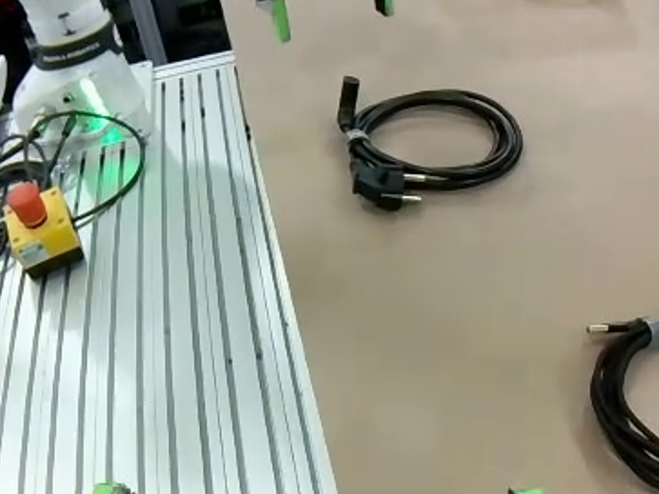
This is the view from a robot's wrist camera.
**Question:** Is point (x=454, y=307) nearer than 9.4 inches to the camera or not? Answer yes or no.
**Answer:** no

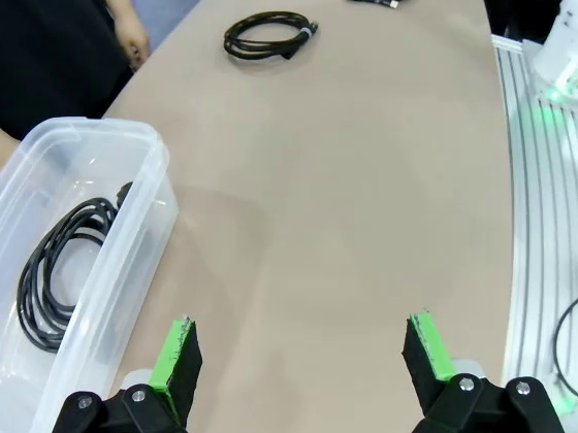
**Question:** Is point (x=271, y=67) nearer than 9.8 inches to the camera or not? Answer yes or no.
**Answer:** no

